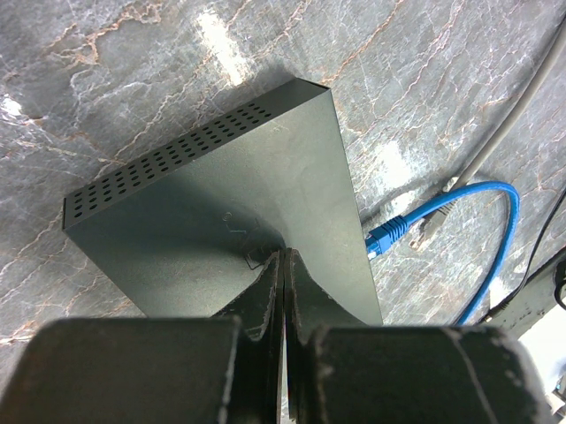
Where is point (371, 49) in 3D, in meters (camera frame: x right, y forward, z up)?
(0.037, 0.152, 0.073)

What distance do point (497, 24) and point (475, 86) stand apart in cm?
3.1

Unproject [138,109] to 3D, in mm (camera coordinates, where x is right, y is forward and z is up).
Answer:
(-52, 121, 36)

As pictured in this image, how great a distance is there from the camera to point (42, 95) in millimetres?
106

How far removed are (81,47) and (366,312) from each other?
18.5 cm

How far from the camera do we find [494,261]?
315 mm

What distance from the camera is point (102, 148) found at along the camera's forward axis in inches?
4.76

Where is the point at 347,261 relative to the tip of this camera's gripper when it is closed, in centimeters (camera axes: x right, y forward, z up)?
(3.1, 2.5, -0.5)

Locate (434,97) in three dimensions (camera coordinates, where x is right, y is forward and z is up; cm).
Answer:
(7.8, 18.4, 6.2)

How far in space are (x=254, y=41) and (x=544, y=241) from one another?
0.36 meters

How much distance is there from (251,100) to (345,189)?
0.05 metres

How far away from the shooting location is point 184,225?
0.12m

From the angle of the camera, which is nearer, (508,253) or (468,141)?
(468,141)

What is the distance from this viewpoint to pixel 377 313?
212mm

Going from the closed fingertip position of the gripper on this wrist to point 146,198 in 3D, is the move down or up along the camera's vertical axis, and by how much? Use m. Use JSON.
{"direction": "up", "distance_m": 0.023}

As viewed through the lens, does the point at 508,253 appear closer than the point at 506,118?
No

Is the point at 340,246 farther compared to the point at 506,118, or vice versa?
the point at 506,118

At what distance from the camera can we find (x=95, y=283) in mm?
144

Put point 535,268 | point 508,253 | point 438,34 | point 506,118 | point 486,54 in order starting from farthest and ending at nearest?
point 535,268 > point 508,253 > point 506,118 > point 486,54 > point 438,34

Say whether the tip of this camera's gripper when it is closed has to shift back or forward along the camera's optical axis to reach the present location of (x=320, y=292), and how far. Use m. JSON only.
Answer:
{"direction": "back", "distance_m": 0.052}

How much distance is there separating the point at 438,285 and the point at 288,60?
22.9cm

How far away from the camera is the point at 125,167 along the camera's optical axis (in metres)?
0.12

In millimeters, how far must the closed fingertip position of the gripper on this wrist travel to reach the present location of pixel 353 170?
63

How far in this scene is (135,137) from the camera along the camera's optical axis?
12.4cm

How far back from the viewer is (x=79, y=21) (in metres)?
0.10

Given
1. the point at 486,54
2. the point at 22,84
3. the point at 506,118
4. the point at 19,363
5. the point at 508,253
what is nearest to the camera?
the point at 19,363

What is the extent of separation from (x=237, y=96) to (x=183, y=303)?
84mm
